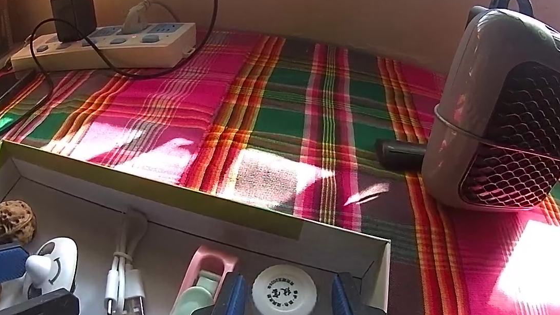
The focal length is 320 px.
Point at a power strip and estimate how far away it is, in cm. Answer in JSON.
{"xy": [107, 47], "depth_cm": 26.5}
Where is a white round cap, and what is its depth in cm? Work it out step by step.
Pixel: (284, 293)
Endpoints: (254, 306), (315, 285)
Size in the image = sqrt((315 - 254)**2 + (306 - 285)**2) = 65 px
Real size ~ 2.6 cm
Depth = focal length * real size / size in the image = 320 * 2.6 / 65 = 12.8 cm
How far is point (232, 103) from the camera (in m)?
0.247
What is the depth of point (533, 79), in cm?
11.5
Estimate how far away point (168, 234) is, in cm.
15.7
